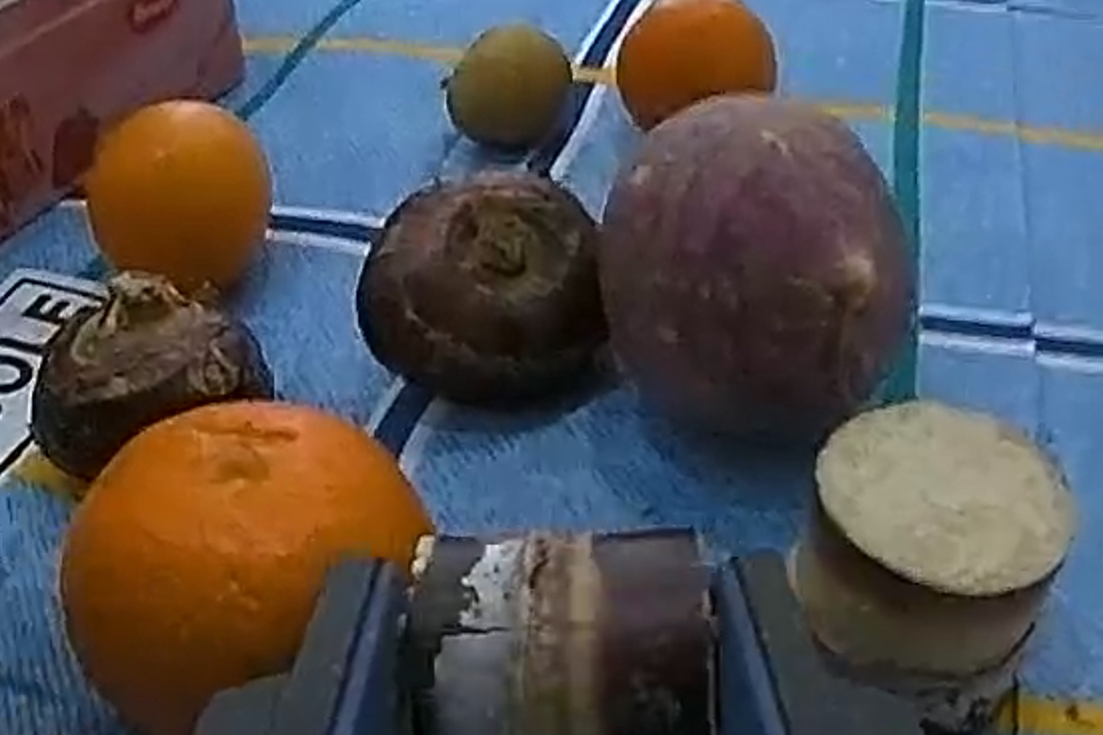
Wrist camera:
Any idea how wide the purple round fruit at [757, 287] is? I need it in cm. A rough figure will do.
4 cm.
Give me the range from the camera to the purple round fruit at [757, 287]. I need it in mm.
163 mm.
